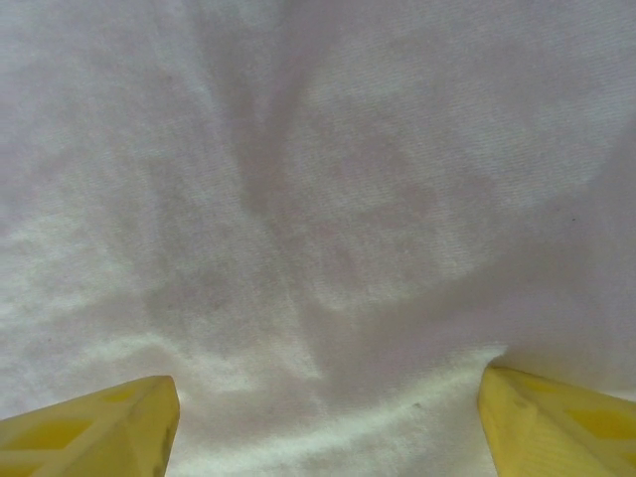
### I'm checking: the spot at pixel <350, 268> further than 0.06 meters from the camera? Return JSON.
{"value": true}

